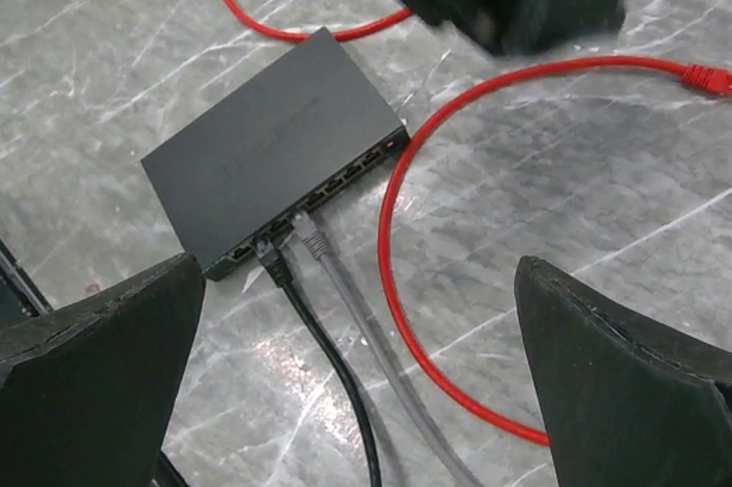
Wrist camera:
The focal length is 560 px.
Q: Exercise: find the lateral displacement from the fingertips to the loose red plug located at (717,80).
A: Right: 8.0in
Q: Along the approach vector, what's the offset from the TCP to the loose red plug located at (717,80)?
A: 7.1in
